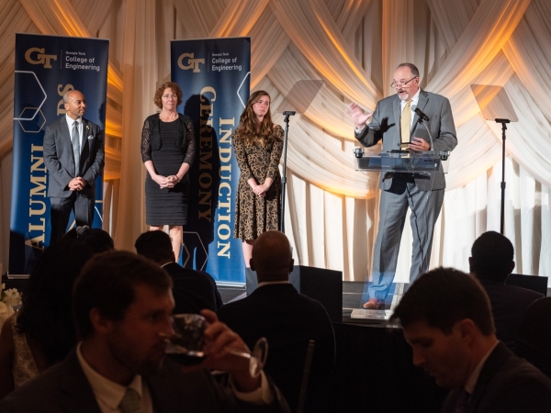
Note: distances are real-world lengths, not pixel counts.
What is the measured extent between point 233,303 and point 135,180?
16.2 feet

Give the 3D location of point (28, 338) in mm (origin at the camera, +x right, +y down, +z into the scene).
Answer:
(-700, 374, 2232)

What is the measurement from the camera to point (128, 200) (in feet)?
25.9

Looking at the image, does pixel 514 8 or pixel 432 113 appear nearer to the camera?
pixel 432 113

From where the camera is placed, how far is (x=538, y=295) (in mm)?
3430

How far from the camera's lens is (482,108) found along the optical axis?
23.6ft

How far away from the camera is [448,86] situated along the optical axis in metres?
7.67

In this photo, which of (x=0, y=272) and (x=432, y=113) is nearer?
(x=0, y=272)

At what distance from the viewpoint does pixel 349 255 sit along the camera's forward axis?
8.04m

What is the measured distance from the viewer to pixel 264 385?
1681 mm

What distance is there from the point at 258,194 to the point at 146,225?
1.80 meters

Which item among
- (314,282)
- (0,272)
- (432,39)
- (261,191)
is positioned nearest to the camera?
(0,272)

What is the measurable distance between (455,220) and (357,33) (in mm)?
2145

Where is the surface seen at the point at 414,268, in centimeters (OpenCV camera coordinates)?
(93, 41, 521)

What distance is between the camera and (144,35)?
8014mm

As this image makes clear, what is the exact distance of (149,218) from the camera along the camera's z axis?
710 cm

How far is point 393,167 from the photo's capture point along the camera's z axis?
4856mm

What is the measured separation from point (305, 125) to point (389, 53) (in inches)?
43.0

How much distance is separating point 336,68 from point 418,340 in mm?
6259

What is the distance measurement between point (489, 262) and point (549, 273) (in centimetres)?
474

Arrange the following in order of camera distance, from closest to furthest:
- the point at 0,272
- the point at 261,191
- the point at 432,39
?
1. the point at 0,272
2. the point at 261,191
3. the point at 432,39

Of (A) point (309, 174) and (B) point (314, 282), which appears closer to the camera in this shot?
(B) point (314, 282)

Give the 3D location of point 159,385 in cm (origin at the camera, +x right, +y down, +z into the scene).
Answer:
(-25, 38, 166)
